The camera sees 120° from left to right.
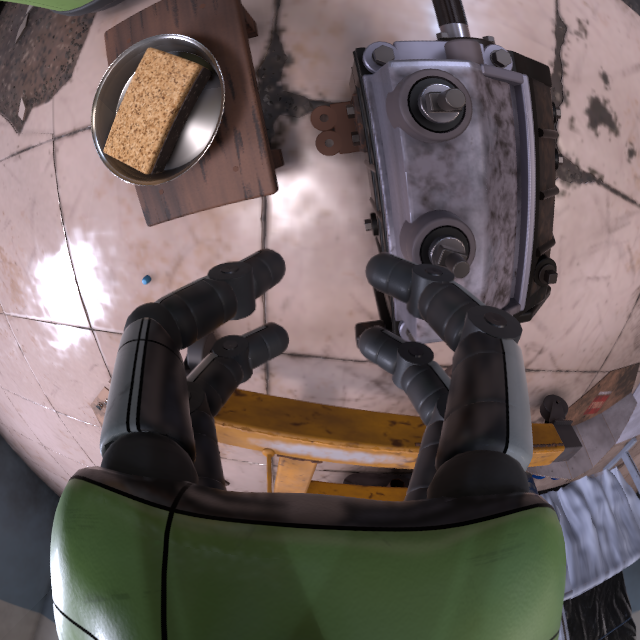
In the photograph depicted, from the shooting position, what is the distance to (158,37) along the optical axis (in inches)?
6.32

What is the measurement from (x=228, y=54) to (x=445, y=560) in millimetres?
346

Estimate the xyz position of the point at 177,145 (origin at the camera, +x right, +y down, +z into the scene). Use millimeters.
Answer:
(-140, -171, 244)

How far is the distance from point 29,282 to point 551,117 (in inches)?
37.56

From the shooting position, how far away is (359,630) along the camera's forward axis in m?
0.018

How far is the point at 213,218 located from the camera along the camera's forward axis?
16.09 inches

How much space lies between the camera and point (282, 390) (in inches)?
23.14

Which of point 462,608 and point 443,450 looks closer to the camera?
point 462,608

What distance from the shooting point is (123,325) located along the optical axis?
52.4 centimetres

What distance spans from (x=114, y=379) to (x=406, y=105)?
18.7 centimetres

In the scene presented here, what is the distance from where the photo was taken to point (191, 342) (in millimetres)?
89

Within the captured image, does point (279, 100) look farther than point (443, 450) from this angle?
Yes

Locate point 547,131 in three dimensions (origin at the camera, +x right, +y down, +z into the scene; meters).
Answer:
(0.212, -0.176, 0.191)

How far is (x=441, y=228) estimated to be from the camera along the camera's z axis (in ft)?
0.594

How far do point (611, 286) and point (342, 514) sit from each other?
2.315 feet

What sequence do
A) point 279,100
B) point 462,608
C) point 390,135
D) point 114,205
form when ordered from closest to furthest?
1. point 462,608
2. point 390,135
3. point 279,100
4. point 114,205

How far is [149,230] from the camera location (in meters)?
0.419

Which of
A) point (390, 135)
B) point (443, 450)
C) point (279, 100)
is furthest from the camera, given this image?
point (279, 100)

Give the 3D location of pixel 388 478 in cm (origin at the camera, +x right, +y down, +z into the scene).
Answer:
(18.5, 42.8, 73.8)

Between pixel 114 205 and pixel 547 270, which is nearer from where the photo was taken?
pixel 547 270

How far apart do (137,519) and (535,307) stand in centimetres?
39.3

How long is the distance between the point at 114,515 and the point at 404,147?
212mm

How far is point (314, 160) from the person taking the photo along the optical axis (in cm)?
36.1
